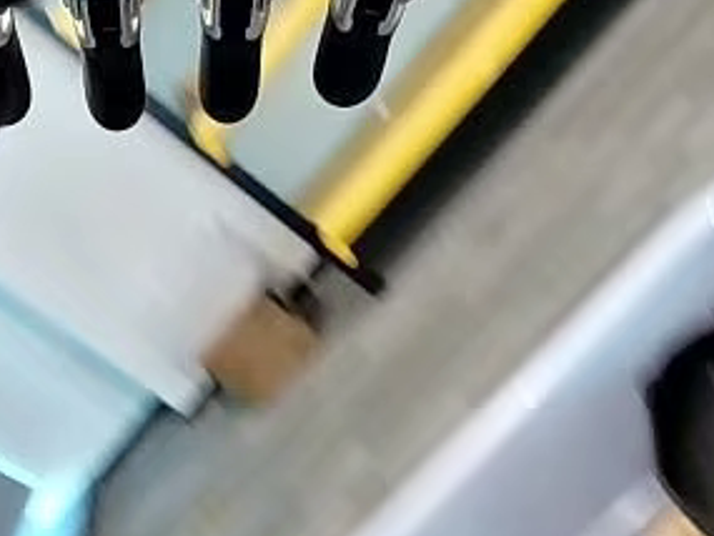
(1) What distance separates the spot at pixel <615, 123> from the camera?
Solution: 5.0 feet.
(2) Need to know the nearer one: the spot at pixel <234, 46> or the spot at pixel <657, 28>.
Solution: The spot at pixel <234, 46>.
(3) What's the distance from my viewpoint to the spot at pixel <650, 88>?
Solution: 4.9 feet.
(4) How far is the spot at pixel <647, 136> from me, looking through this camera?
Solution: 4.7 feet.
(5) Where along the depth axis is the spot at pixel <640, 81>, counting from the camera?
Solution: 5.1 feet.
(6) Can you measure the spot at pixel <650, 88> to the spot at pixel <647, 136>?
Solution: 0.4 feet.
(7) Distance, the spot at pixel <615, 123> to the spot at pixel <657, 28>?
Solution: 0.7 feet.
